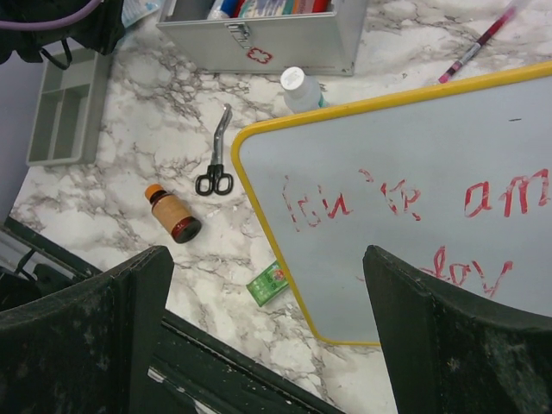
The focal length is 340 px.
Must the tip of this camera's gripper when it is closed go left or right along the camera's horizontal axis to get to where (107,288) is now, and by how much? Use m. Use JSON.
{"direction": "left", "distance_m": 0.042}

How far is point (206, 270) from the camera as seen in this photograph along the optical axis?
1.606ft

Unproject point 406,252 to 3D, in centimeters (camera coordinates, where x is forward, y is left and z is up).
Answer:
(26.8, -10.2, -3.4)

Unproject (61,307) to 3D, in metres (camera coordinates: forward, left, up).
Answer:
(0.079, 0.051, -0.023)

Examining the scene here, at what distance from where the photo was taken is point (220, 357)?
46.0cm

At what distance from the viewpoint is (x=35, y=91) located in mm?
686

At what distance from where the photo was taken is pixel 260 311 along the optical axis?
0.449 metres

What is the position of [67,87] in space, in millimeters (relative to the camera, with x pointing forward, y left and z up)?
(631, 399, 230)

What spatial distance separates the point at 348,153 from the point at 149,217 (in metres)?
0.415

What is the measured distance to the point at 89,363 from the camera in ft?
0.278

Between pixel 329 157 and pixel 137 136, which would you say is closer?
pixel 329 157

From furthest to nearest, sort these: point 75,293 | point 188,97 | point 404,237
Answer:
1. point 188,97
2. point 404,237
3. point 75,293

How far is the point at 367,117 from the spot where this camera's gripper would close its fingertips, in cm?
10.8

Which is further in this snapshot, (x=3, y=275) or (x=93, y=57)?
(x=93, y=57)

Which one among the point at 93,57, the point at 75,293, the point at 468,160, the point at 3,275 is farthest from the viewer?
the point at 93,57

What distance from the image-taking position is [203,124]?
0.541 meters

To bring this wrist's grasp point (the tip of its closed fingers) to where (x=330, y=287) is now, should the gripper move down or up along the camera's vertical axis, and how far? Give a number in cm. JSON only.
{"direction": "down", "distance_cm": 5.4}

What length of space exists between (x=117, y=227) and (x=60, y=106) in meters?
0.314

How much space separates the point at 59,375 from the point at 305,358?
383mm

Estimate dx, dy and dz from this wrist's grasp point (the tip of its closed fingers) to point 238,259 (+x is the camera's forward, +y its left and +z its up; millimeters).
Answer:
(325, 50, -50)

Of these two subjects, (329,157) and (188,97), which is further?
(188,97)

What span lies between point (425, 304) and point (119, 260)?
55.6 cm

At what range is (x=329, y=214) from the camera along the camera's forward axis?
0.257m

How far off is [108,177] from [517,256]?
1.964 ft

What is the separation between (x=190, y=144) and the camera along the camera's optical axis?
54.2 cm

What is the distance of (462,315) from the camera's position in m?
0.071

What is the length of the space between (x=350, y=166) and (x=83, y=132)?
0.546 metres
